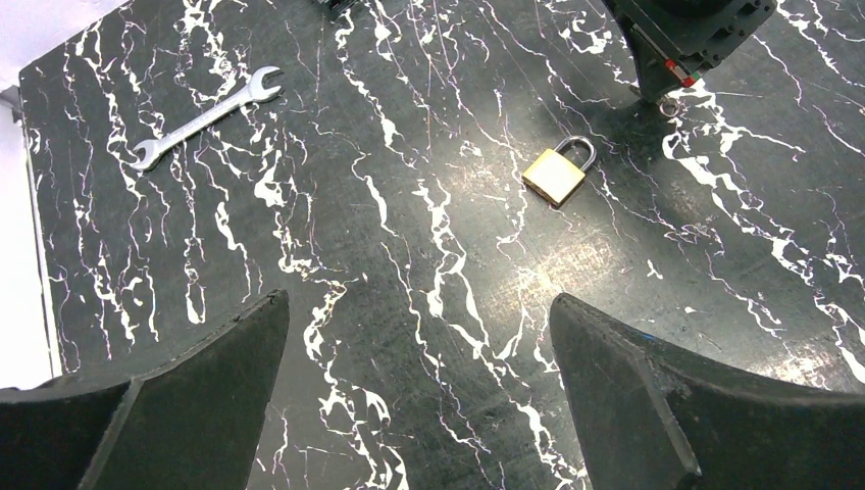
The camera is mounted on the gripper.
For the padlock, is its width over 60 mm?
No.
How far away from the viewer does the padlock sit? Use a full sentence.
From the viewpoint of this photo, the padlock is 333 mm away.
